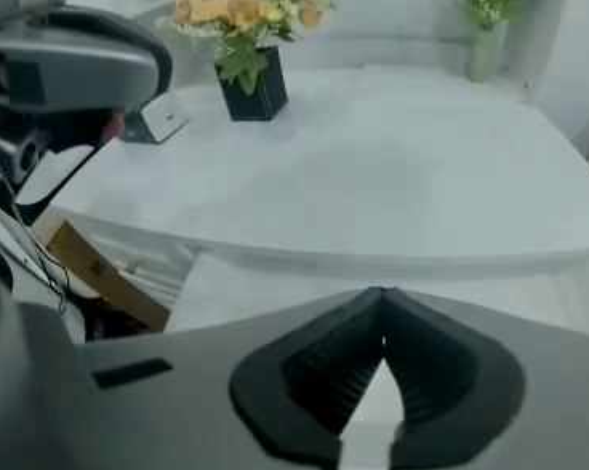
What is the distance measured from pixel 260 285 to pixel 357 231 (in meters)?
0.197

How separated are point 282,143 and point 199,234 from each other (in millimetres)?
187

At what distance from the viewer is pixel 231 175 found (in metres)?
0.352

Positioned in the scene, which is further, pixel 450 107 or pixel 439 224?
pixel 450 107

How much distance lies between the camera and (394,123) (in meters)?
0.348

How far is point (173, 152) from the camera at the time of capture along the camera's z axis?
0.431 metres

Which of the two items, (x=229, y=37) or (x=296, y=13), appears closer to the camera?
(x=296, y=13)

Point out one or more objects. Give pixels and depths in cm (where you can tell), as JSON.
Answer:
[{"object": "cardboard box", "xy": [93, 256]}, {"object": "vase", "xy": [484, 56], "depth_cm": 32.2}]

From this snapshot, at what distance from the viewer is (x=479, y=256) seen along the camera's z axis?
19.2 centimetres

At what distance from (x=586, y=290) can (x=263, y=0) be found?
1.951 ft

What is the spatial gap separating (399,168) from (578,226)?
25.0 centimetres

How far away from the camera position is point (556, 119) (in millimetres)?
438

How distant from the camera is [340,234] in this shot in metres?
0.249

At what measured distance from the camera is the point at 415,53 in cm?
47.2

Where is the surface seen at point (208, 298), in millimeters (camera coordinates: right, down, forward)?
(-115, 85, 344)

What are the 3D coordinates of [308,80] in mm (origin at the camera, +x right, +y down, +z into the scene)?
(12, -385, 541)

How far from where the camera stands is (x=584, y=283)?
19.8 centimetres

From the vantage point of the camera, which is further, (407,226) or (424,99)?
(424,99)
